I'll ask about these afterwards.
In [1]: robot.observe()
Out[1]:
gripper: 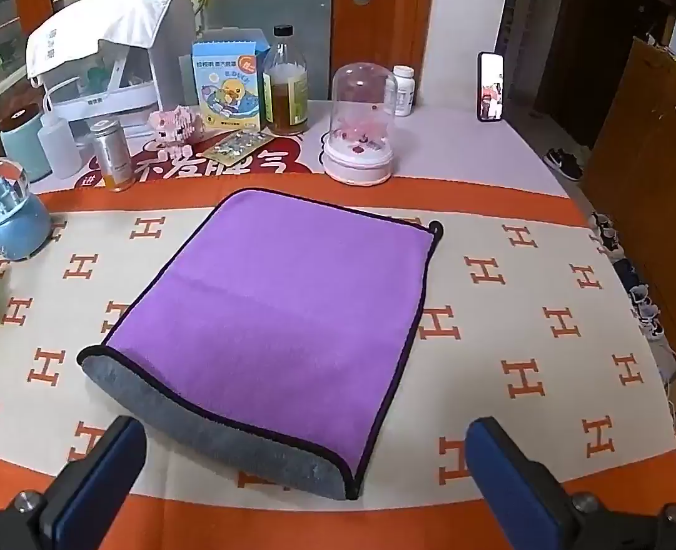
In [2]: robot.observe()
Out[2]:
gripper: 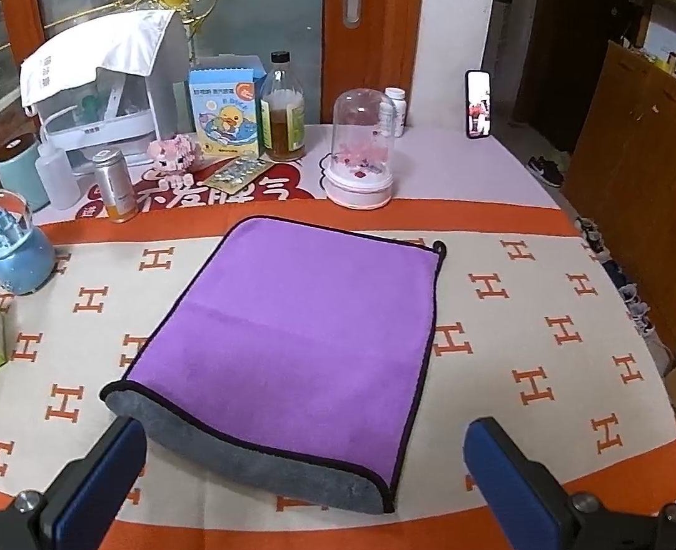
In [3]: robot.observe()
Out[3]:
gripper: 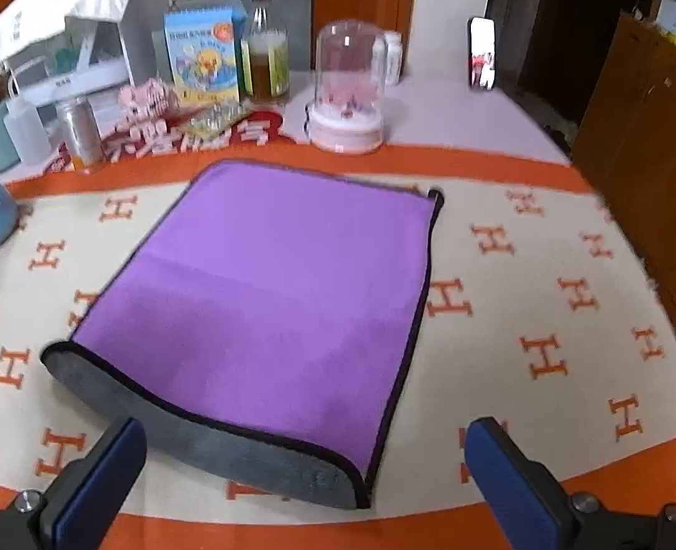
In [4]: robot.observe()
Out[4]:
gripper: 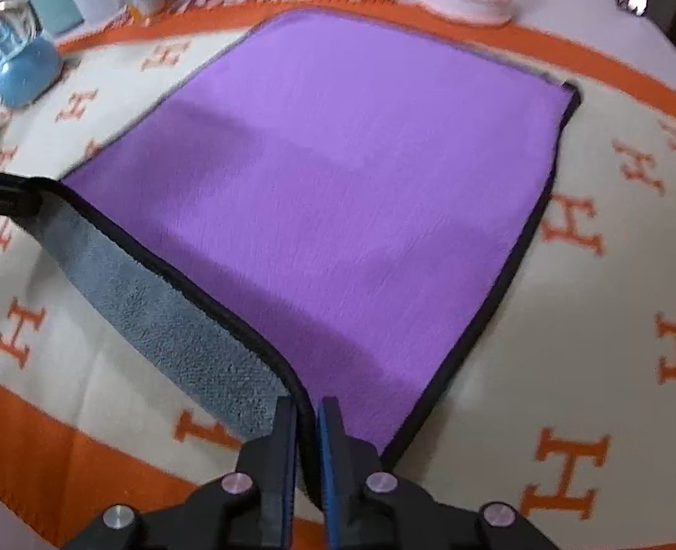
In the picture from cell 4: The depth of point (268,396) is 0.127 meters.
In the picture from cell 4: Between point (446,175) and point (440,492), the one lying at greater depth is point (446,175).
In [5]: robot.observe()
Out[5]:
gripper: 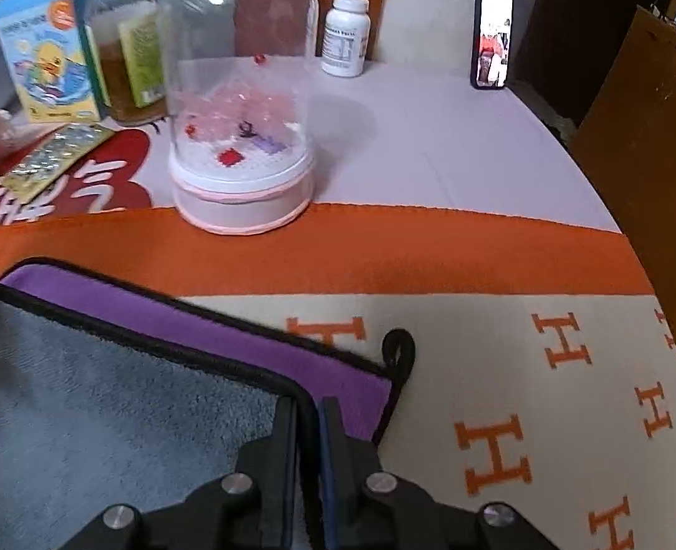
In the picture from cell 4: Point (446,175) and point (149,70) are 0.303 meters apart.
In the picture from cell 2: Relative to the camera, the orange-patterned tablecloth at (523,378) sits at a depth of 0.389 meters.
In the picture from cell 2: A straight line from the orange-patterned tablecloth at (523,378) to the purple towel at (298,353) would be 0.256 meters long.
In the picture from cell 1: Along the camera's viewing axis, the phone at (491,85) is 0.728 meters out.
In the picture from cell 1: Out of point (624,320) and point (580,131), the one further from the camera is point (580,131).
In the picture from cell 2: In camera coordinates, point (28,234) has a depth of 0.397 meters.
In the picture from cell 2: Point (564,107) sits 2.384 meters from the camera.
